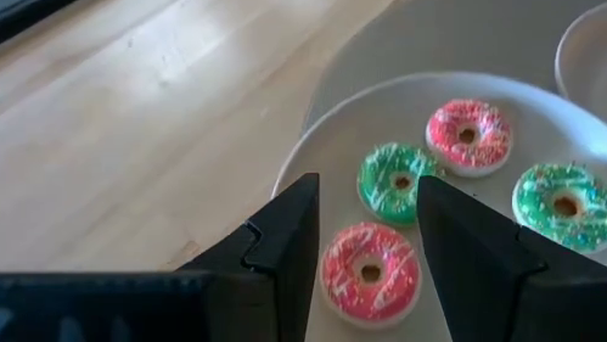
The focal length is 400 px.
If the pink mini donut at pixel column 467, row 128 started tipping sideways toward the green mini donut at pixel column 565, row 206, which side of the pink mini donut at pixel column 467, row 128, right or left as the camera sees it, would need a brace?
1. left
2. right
2
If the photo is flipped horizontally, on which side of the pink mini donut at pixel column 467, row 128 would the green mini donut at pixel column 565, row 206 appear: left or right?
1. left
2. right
1
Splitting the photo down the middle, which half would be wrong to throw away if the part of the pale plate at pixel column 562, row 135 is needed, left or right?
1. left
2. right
2
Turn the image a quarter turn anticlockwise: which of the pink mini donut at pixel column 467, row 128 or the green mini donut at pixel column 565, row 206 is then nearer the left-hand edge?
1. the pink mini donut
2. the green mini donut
1
